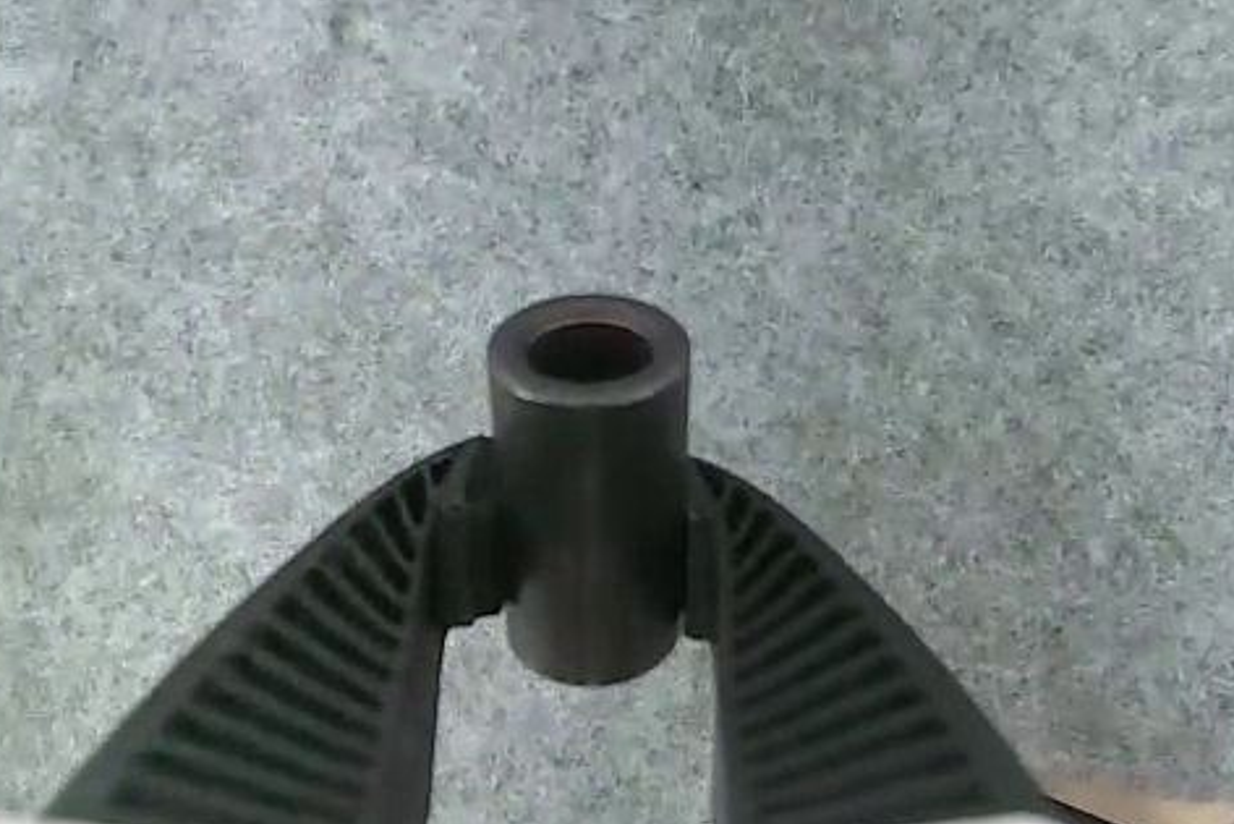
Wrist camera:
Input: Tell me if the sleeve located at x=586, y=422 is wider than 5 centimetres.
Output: nope
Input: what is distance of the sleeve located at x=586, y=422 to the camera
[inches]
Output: That's 4.3 inches.
